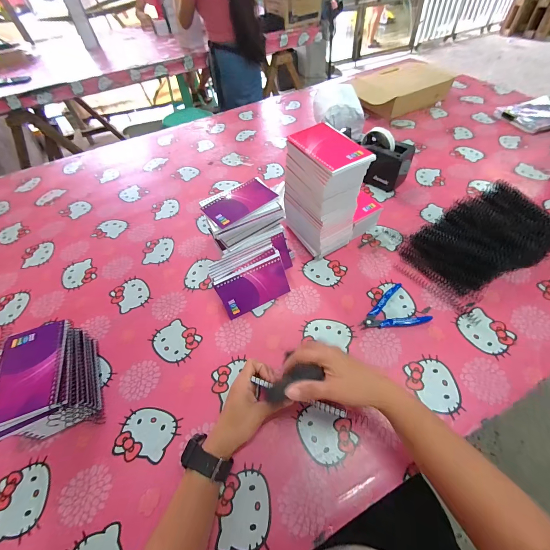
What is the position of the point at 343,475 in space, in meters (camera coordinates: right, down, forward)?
(0.091, 0.268, 0.363)

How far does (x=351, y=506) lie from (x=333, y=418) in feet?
0.326

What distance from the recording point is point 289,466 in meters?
0.372

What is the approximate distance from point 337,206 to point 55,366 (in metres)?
0.494

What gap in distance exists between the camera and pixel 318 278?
0.555 meters

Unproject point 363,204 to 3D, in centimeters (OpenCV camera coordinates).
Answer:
(18.7, -14.8, 57.0)

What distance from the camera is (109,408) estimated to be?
0.431m

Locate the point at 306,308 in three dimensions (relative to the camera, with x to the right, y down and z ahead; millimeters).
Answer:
(60, 63, 515)

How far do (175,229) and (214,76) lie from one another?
4.590 feet

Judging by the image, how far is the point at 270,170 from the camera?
804mm

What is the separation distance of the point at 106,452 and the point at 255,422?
0.775 feet

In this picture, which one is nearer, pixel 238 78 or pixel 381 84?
pixel 381 84

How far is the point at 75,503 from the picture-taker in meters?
0.362

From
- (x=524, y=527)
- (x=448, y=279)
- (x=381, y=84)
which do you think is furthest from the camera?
(x=381, y=84)

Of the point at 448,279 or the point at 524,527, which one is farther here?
the point at 448,279

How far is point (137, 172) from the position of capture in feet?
2.810

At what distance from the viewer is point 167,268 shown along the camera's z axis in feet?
1.981

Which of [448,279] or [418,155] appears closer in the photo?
[448,279]

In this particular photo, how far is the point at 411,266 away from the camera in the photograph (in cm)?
55.0

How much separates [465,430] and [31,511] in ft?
1.960

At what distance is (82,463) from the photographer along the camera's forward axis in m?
0.389

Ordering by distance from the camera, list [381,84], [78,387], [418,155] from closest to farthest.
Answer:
[78,387] → [418,155] → [381,84]

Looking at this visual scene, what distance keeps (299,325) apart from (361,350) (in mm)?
113
